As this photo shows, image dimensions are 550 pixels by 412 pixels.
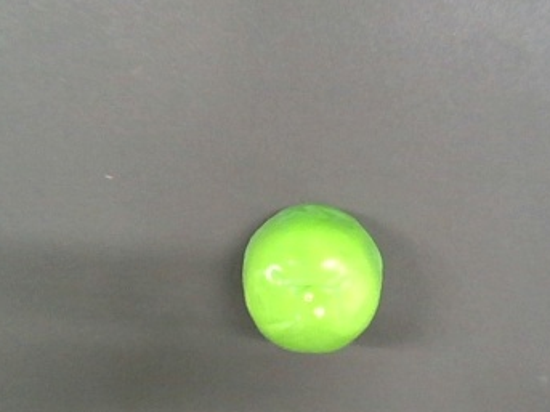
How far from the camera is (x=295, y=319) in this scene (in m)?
0.315

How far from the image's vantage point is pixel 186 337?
0.387m

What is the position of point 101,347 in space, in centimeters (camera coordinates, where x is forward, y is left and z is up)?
(39.4, 10.8, -8.8)

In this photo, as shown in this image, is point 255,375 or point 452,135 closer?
point 452,135

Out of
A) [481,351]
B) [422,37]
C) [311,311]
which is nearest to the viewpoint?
[311,311]

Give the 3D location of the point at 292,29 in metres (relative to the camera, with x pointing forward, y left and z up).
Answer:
(0.354, -0.010, 0.100)

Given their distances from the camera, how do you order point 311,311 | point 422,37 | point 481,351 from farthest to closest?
point 481,351 > point 422,37 > point 311,311

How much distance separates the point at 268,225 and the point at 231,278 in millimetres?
56

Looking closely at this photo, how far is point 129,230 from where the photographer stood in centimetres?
38.1

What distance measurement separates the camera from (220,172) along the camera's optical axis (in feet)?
1.215

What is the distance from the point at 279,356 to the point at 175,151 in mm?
140

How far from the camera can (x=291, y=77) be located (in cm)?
35.8

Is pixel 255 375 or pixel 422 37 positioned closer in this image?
pixel 422 37

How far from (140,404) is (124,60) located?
0.213 meters

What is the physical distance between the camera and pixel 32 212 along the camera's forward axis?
1.262ft

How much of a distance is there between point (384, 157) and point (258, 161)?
0.073 m

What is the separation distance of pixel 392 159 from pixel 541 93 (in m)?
0.092

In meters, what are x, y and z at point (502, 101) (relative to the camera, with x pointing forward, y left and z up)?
(0.348, -0.131, 0.060)

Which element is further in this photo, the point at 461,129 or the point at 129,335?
the point at 129,335

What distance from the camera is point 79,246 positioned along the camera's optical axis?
0.385 m

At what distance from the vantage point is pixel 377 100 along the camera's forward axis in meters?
0.355

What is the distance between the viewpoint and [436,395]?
378mm

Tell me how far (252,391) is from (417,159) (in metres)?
0.176
